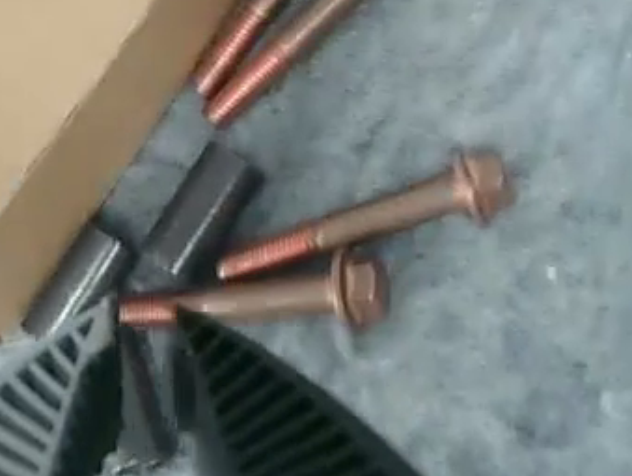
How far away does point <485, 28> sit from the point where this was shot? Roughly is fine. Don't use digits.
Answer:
twenty centimetres
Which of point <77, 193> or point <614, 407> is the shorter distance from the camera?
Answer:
point <614, 407>
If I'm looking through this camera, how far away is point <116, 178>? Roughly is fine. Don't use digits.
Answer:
twenty-three centimetres
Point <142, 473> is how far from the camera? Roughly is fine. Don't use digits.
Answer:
twenty-one centimetres
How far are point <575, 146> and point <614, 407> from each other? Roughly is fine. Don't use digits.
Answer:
six centimetres
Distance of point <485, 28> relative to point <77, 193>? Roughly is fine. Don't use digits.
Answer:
eleven centimetres
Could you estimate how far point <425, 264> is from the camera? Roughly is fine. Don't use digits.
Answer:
twenty centimetres
